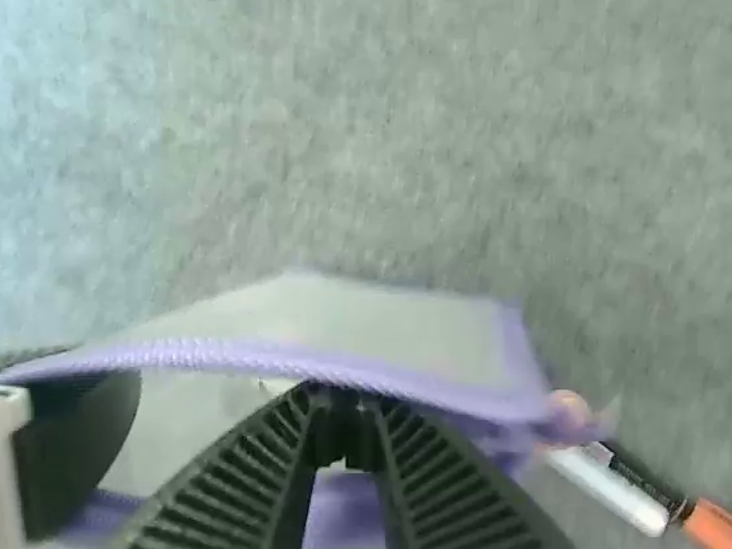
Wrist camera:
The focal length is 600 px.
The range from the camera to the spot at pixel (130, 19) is 39.8 centimeters.
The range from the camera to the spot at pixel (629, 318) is 28.7 centimeters.
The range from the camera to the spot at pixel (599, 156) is 31.2 centimeters.
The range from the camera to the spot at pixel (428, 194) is 32.3 centimeters.
